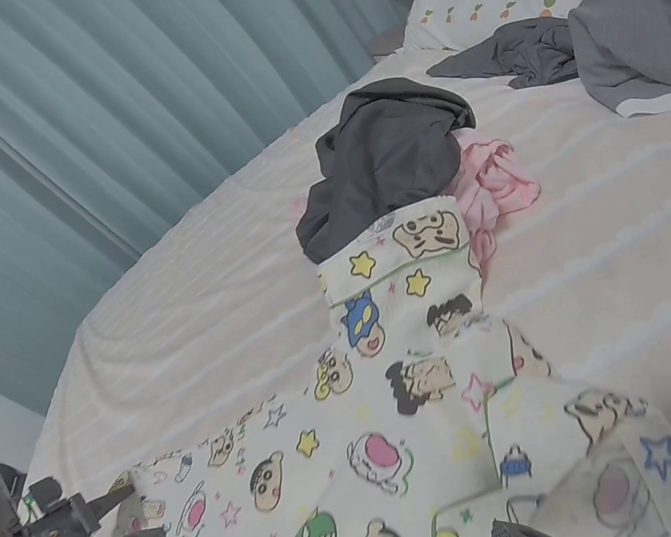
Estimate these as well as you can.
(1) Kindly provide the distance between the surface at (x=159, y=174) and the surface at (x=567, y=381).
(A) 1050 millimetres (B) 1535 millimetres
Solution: B
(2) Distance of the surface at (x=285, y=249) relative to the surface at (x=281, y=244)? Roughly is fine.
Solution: 23 millimetres
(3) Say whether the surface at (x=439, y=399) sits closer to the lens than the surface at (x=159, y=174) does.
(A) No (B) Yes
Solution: B
